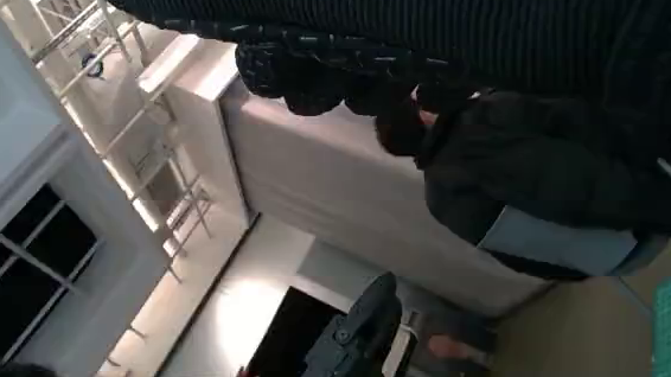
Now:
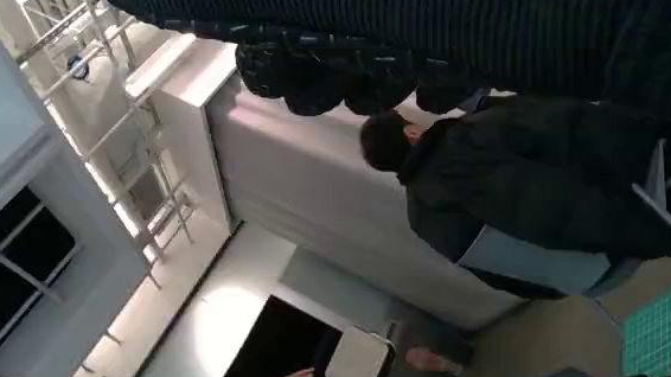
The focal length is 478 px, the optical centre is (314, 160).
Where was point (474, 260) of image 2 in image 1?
[496, 242]
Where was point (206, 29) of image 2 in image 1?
on the gripper
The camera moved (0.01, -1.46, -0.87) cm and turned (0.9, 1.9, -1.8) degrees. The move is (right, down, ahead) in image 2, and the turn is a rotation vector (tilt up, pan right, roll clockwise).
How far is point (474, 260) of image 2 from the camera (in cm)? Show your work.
Match in image 1: (496, 242)
Lens distortion: small
Corrected for the turn = (496, 242) rotated by (-0.9, -1.9, 1.8) degrees = (476, 254)
Shift in y = 254 − 260 = -6 px, too small to triangulate
Depth ≈ 94.3 cm
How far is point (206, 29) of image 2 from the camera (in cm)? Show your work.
Match in image 1: it moves with the camera, so can't triangulate
Depth ≈ 7.7 cm
